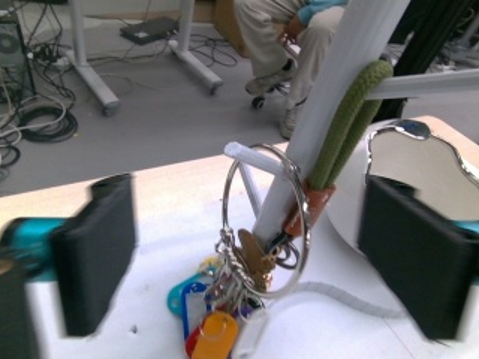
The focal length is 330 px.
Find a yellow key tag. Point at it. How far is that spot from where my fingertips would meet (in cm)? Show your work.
Where the fingertips would meet: pixel (243, 200), depth ≈ 11.4 cm
Yellow key tag: pixel (219, 332), depth ≈ 21.1 cm
Ahead = object depth − fingertip depth = 21.1 − 11.4 = 9.7 cm
Right of the fingertips ≈ -0.7 cm
Down from the fingertips ≈ 9.2 cm
Distance = √(ahead² + right² + down²) = √(9.7² + (-0.7)² + 9.2²) = 13.4 cm
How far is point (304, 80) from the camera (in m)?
1.30
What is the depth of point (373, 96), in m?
0.13
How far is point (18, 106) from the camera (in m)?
1.33
